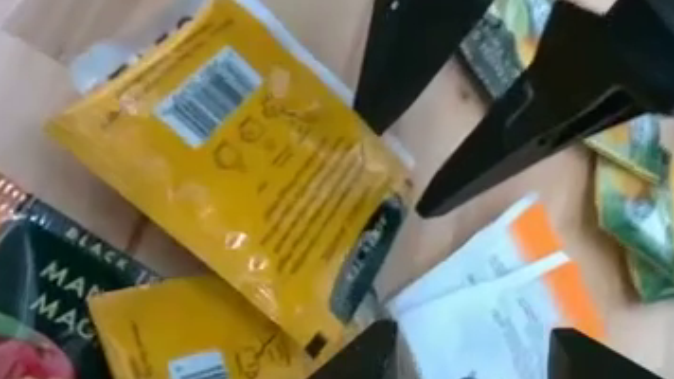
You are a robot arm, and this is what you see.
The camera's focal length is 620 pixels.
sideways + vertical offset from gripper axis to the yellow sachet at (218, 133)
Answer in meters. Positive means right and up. -0.058, +0.031
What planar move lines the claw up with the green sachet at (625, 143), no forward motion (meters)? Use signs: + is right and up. +0.075, +0.006
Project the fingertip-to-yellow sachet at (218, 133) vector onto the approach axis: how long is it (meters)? 0.044
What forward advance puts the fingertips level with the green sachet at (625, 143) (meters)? 0.168
